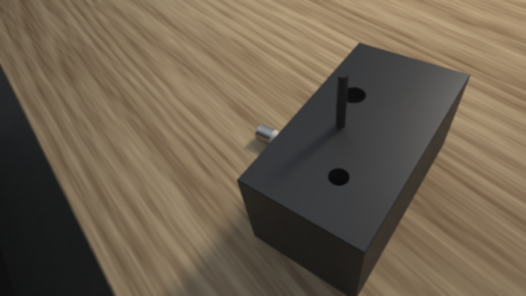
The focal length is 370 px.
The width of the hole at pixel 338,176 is 0.5 inches.
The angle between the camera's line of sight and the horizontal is 50 deg.
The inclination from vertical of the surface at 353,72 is 90 deg.
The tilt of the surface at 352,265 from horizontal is 90 deg.
